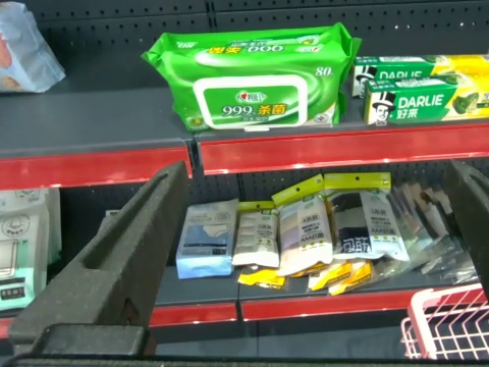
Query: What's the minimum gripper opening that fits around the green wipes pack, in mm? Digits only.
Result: 104
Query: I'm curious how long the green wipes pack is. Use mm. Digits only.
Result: 180
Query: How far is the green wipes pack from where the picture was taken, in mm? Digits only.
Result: 331
